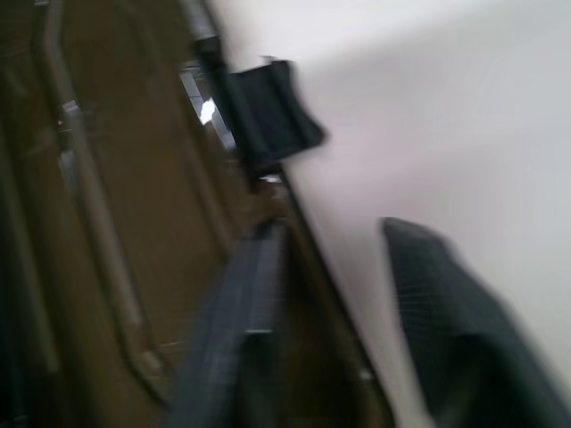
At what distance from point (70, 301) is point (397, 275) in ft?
0.289

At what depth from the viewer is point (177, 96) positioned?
0.381 feet

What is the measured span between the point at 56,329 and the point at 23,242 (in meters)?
0.029

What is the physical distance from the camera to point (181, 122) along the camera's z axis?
114 mm

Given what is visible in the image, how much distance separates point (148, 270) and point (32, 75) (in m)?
0.081

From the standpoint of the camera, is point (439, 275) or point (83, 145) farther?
point (83, 145)

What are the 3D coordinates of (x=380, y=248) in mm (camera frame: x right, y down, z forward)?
(29, 10, 104)

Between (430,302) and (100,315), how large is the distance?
0.277 ft

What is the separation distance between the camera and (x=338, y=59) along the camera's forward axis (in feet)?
0.408

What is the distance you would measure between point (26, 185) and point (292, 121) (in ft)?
0.280

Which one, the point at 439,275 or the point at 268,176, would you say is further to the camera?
the point at 268,176

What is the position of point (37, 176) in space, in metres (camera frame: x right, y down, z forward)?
(-0.076, -0.012, 0.109)

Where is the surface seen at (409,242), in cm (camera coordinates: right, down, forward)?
(2.8, 0.6, 7.7)

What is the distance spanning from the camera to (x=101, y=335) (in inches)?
3.50

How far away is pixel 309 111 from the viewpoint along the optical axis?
0.117m

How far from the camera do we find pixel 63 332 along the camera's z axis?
9.6 centimetres

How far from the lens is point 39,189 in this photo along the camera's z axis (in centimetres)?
10.8

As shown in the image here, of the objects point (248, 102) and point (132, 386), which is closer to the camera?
point (132, 386)

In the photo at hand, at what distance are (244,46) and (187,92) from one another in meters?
0.026

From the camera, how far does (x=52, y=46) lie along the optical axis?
0.122 metres

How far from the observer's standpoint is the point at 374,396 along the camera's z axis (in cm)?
8.0
